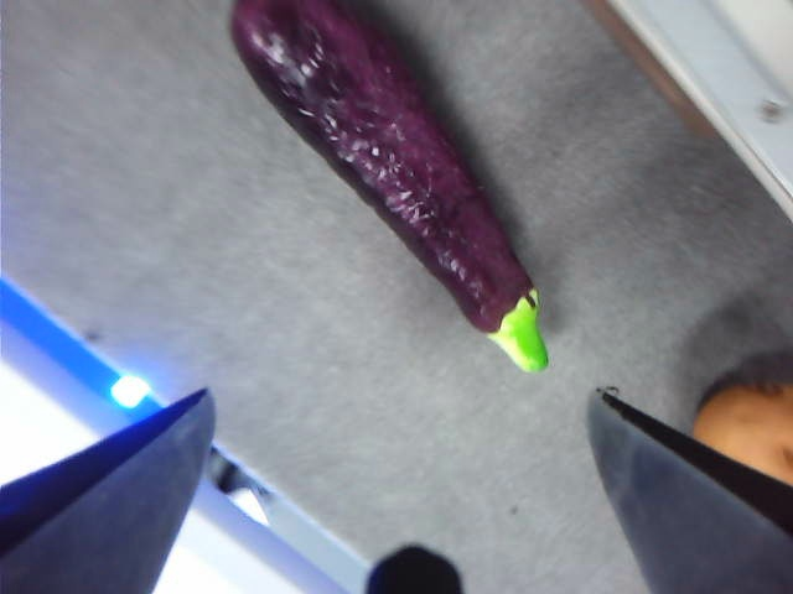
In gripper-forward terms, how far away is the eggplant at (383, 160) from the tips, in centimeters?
Approximately 9 cm.

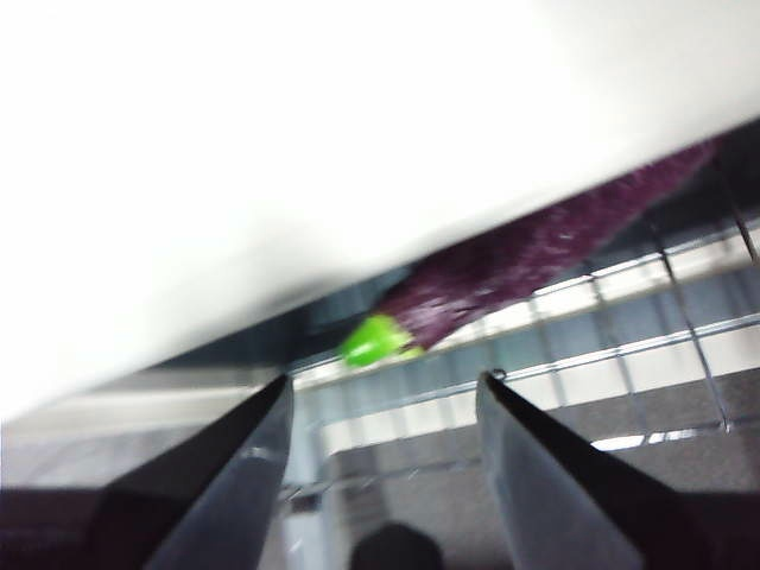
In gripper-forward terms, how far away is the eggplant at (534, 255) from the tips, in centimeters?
Approximately 4 cm.

